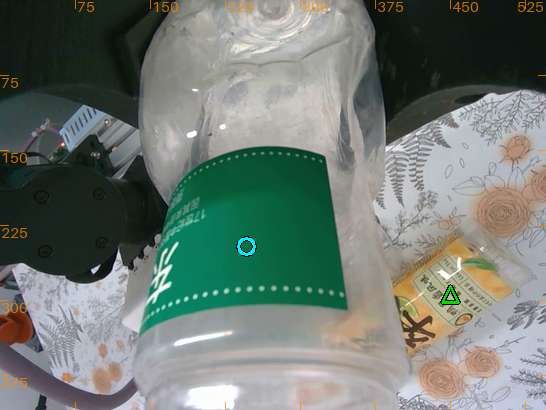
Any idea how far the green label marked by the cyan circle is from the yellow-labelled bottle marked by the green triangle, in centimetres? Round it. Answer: About 25 cm.
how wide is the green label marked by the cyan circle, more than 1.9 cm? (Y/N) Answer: Y.
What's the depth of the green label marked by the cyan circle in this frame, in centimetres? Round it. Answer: About 7 cm.
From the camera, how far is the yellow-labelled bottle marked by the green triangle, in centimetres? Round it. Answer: About 26 cm.
